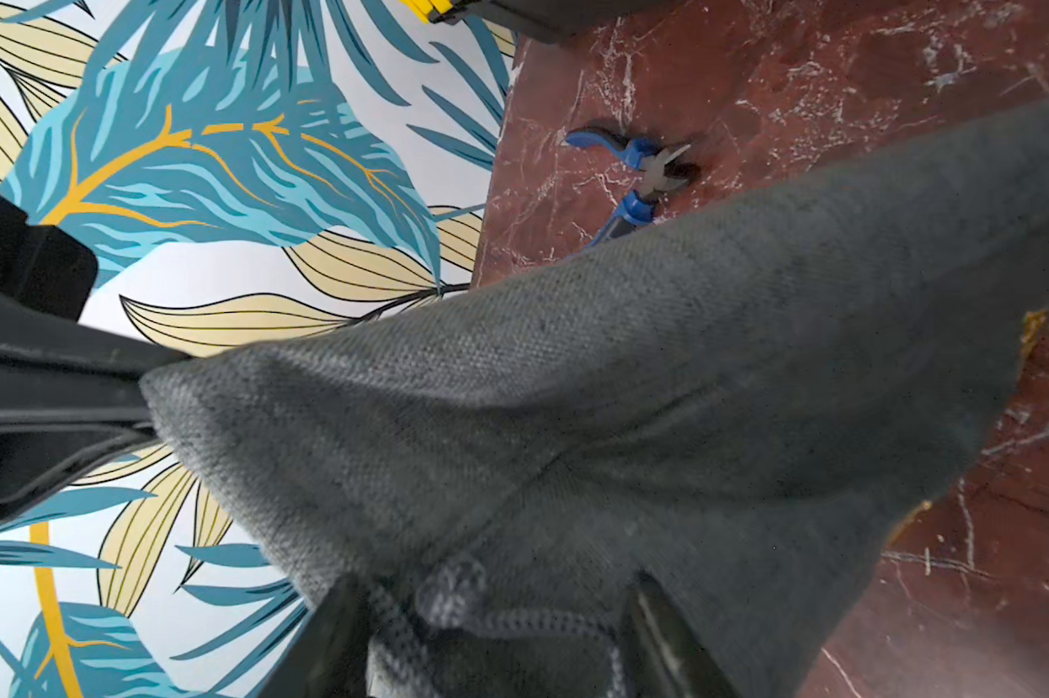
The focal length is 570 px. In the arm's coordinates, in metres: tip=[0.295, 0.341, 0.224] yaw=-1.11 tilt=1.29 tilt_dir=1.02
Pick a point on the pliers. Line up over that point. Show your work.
Pliers: at (651, 158)
Going straight down, the gripper lands at: (492, 602)
Error right in the picture ≈ -0.117 m (measured in the arm's xy plane; from this camera angle, the point appears right of the landing spot)
Error up in the picture ≈ 0.243 m
Picture right, in the arm's axes = (cos(yaw), sin(yaw)) = (cos(-1.11), sin(-1.11)) = (0.445, -0.896)
Picture up, in the arm's axes = (-sin(yaw), cos(yaw)) = (0.896, 0.445)
Move = error right * picture right + error up * picture up = -0.117 * (0.445, -0.896) + 0.243 * (0.896, 0.445) = (0.166, 0.213) m
Target = tip + move = (0.295, 0.341) + (0.166, 0.213) = (0.461, 0.554) m
Length of the move = sqrt(0.166^2 + 0.213^2) = 0.270 m
Lined up to begin with (within 0.02 m)? 0.270 >= 0.02, so no
